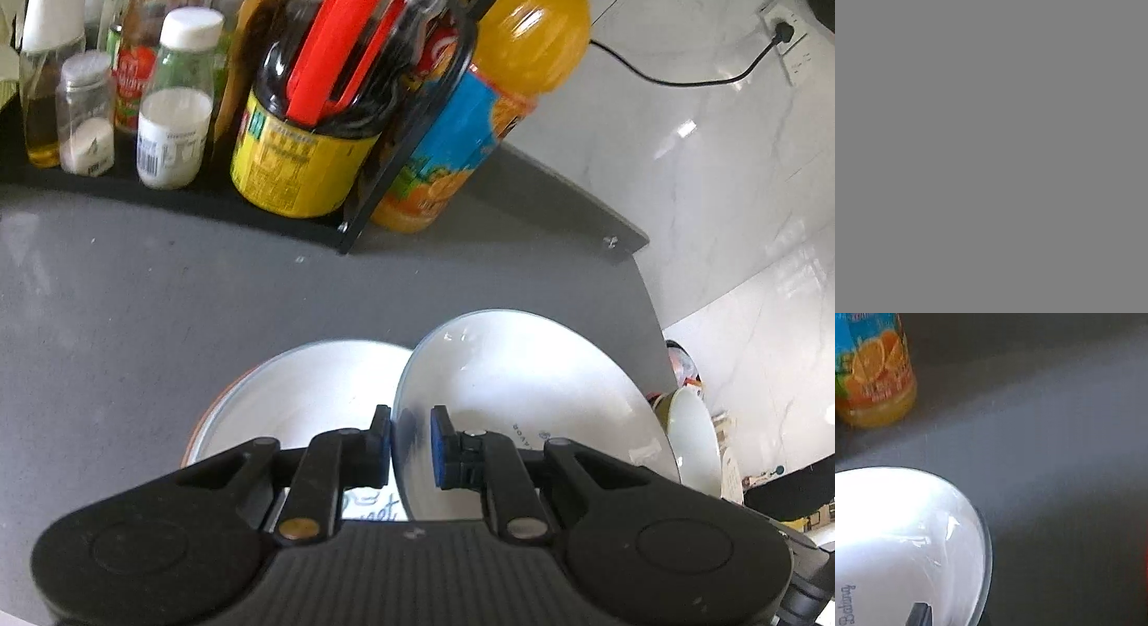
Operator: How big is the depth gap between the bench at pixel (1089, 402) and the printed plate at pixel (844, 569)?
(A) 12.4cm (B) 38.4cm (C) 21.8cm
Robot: (C)
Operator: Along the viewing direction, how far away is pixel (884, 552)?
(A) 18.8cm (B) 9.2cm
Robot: (A)
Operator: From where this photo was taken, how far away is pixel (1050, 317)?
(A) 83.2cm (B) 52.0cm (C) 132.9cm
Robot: (B)
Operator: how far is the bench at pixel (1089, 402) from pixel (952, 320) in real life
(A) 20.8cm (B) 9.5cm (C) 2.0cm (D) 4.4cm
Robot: (A)
